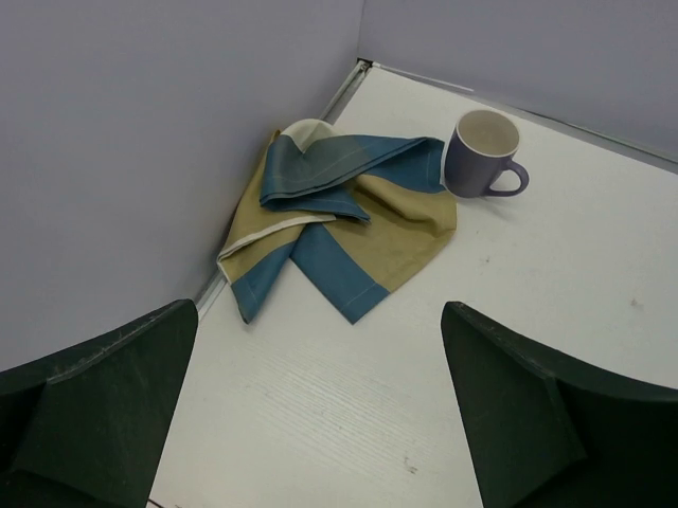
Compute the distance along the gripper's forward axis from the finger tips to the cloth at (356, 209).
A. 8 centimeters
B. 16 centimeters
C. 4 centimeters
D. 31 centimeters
D. 31 centimeters
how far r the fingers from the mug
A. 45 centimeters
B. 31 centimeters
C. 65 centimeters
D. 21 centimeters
A. 45 centimeters
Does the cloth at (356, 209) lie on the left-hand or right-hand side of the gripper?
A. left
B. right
B. right
